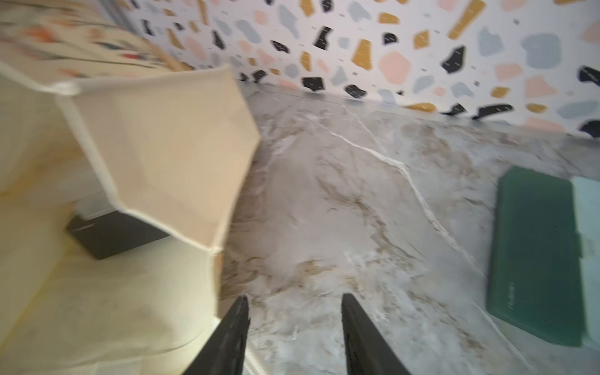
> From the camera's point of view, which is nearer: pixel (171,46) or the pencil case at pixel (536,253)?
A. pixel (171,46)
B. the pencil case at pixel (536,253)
B
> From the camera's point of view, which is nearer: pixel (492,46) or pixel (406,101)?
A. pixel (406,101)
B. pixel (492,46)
B
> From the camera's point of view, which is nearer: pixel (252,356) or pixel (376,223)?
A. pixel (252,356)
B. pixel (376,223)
A
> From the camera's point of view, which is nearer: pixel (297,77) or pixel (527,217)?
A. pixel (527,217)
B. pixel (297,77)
A
